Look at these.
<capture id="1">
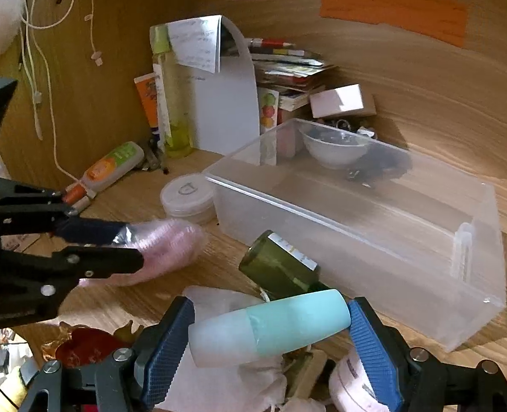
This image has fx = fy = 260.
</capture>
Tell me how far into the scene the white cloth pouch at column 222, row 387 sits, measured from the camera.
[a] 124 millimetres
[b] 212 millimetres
a
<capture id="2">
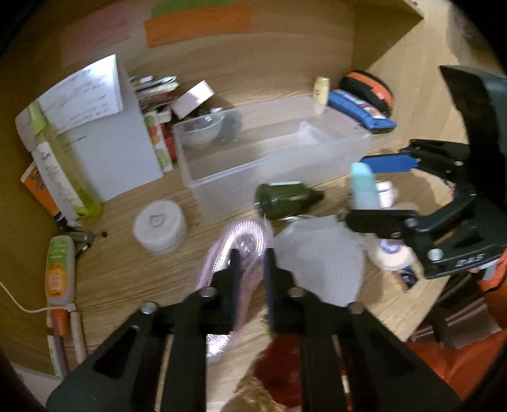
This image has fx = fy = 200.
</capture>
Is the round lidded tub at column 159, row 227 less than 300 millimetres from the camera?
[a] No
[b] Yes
b
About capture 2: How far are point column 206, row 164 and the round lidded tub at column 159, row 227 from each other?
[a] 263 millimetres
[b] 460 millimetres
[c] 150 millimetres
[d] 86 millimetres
c
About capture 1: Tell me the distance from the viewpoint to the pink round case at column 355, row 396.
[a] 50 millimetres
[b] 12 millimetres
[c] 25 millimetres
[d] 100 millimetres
d
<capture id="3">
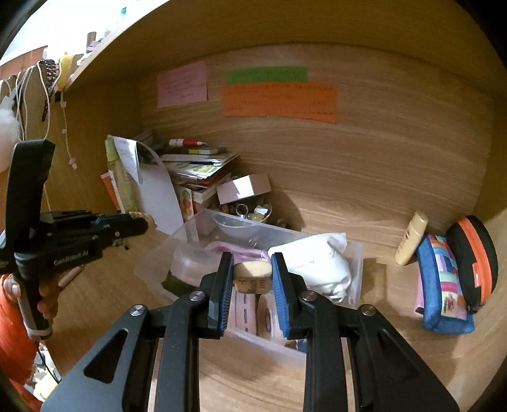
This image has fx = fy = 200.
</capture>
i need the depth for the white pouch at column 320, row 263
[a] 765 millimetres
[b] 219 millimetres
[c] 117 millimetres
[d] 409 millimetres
b
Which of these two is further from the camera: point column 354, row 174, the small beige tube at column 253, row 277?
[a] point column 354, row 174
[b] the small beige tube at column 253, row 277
a
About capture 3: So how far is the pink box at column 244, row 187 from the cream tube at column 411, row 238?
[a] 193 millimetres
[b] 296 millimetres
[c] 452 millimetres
b
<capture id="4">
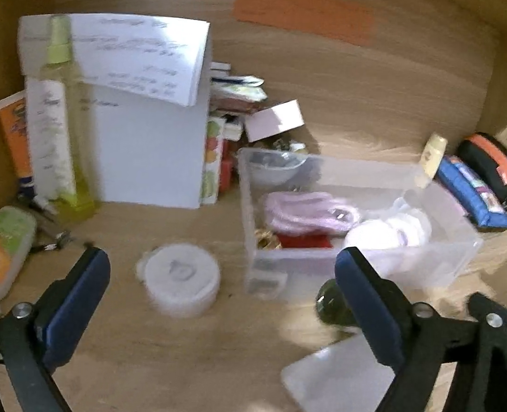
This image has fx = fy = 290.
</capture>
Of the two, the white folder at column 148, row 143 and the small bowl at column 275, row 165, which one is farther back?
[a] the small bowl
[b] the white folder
a
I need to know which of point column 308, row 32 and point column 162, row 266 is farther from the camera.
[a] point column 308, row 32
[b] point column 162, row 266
a
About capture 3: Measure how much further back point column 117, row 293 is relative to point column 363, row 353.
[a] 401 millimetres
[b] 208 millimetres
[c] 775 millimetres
b
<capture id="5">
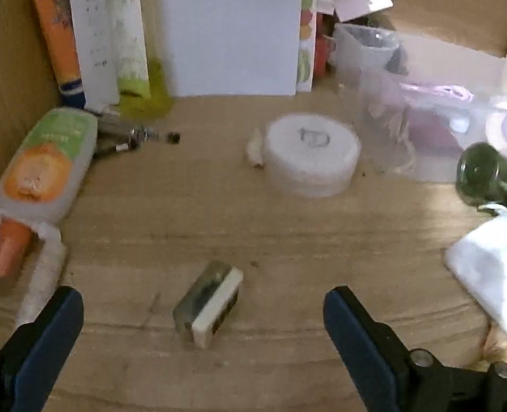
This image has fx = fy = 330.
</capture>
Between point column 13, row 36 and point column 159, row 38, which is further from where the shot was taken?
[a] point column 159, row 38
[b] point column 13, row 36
a
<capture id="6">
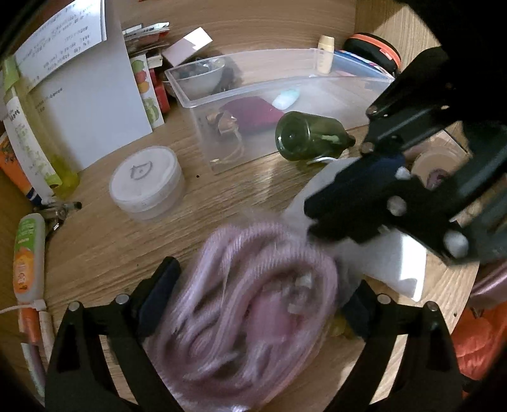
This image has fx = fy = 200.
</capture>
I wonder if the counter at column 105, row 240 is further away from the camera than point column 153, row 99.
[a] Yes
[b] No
b
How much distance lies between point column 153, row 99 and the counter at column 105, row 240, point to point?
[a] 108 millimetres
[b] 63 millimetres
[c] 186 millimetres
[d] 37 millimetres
c
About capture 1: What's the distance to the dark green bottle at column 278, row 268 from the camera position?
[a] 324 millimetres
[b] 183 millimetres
b
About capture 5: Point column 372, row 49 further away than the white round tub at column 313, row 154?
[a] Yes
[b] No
a
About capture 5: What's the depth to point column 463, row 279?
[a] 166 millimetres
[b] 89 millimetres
a
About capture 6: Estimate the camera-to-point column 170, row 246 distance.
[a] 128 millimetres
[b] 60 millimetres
a
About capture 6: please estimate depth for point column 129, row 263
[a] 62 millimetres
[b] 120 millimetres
b
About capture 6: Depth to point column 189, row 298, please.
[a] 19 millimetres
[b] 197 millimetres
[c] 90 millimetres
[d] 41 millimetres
c
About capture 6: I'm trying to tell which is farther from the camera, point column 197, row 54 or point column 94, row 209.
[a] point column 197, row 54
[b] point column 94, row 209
a
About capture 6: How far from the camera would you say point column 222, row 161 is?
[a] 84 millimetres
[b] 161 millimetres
b
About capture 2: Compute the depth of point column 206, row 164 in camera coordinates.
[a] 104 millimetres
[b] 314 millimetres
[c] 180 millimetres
b
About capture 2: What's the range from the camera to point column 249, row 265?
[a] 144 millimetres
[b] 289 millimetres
a
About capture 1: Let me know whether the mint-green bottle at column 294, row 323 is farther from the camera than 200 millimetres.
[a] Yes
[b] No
b
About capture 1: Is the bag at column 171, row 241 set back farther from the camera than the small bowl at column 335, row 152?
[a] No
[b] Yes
a
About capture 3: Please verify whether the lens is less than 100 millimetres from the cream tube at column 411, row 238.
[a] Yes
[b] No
b
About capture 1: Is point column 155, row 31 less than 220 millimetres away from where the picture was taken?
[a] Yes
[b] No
b
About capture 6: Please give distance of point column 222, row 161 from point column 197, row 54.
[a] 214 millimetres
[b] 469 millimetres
a
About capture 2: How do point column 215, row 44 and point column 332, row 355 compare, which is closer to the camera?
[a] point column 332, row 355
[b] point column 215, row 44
a
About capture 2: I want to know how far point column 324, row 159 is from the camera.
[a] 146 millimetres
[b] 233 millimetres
b
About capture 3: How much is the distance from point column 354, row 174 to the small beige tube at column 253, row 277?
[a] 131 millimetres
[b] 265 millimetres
b
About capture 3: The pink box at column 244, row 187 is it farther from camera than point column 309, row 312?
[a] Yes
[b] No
a
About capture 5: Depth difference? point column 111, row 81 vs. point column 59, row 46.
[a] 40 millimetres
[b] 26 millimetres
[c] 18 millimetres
a
